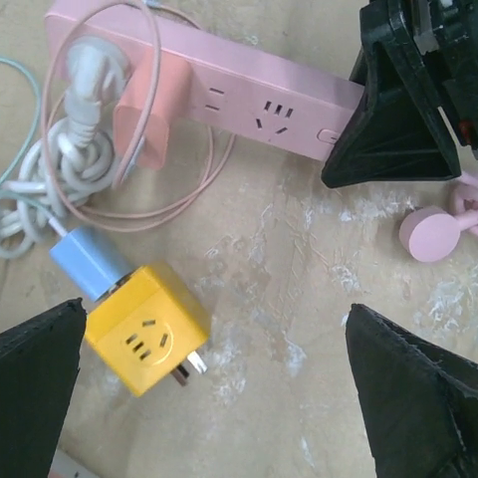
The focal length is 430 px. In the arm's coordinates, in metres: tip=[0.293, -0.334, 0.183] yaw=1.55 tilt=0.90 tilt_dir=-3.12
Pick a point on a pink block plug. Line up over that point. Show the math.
Pink block plug: pixel (148, 119)
Going straight down, the gripper lands at: (237, 289)
Gap right in the picture ≈ -0.038 m
Gap up in the picture ≈ 0.086 m
Picture right, in the arm's axes = (cos(yaw), sin(yaw)) = (cos(1.55), sin(1.55)) = (0.021, 1.000)
Picture up, in the arm's axes = (-sin(yaw), cos(yaw)) = (-1.000, 0.021)
Move = gap right · picture right + gap up · picture up = -0.038 · (0.021, 1.000) + 0.086 · (-1.000, 0.021) = (-0.087, -0.036) m
Goal = tip + move = (0.293, -0.334) + (-0.087, -0.036) = (0.206, -0.370) m
Length of the move = √((-0.087)² + (-0.036)²) = 0.094 m
Lined up to begin with (within 0.02 m)? 0.094 ≥ 0.02, so no
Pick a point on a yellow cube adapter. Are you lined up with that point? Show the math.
Yellow cube adapter: pixel (146, 342)
Going straight down, the gripper lands at: (237, 289)
Gap right in the picture ≈ -0.050 m
Gap up in the picture ≈ -0.029 m
Picture right, in the arm's axes = (cos(yaw), sin(yaw)) = (cos(1.55), sin(1.55)) = (0.021, 1.000)
Picture up, in the arm's axes = (-sin(yaw), cos(yaw)) = (-1.000, 0.021)
Move = gap right · picture right + gap up · picture up = -0.050 · (0.021, 1.000) + (-0.029) · (-1.000, 0.021) = (0.028, -0.051) m
Goal = tip + move = (0.293, -0.334) + (0.028, -0.051) = (0.321, -0.385) m
Length of the move = √(0.028² + (-0.051)²) = 0.058 m
Lined up (within 0.02 m)? 0.058 ≥ 0.02, so no
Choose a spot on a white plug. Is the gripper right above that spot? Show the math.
White plug: pixel (92, 62)
Going straight down, the gripper lands at: (237, 289)
Gap right in the picture ≈ -0.064 m
Gap up in the picture ≈ 0.112 m
Picture right, in the arm's axes = (cos(yaw), sin(yaw)) = (cos(1.55), sin(1.55)) = (0.021, 1.000)
Picture up, in the arm's axes = (-sin(yaw), cos(yaw)) = (-1.000, 0.021)
Move = gap right · picture right + gap up · picture up = -0.064 · (0.021, 1.000) + 0.112 · (-1.000, 0.021) = (-0.113, -0.062) m
Goal = tip + move = (0.293, -0.334) + (-0.113, -0.062) = (0.180, -0.396) m
Length of the move = √((-0.113)² + (-0.062)²) = 0.129 m
Lined up (within 0.02 m)? 0.129 ≥ 0.02, so no
